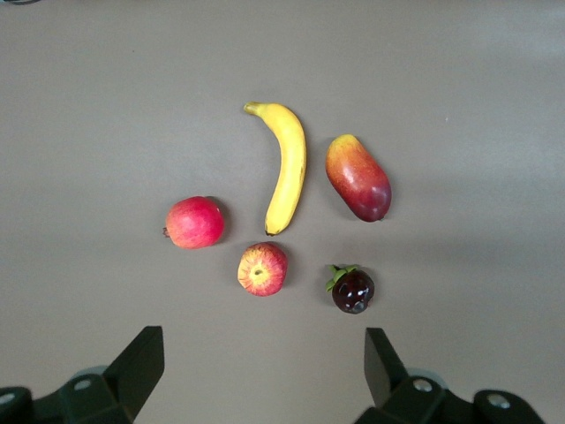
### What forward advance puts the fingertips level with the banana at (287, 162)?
307 millimeters

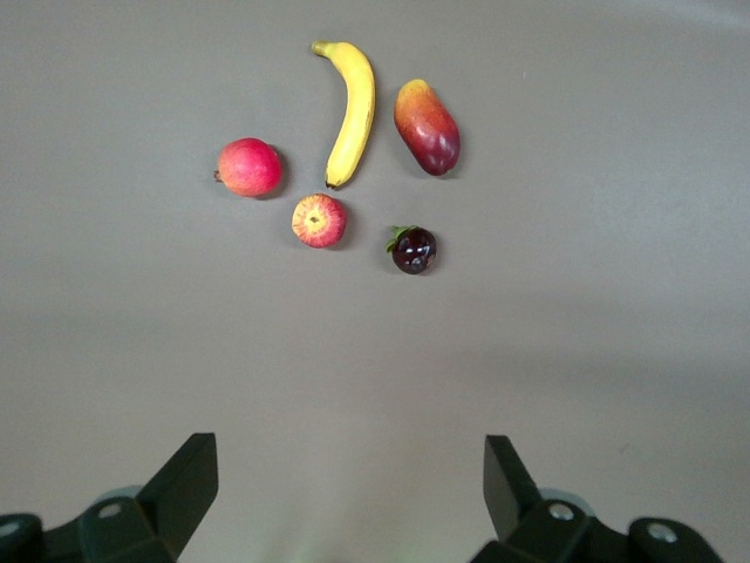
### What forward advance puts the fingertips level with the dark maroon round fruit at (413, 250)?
421 millimeters

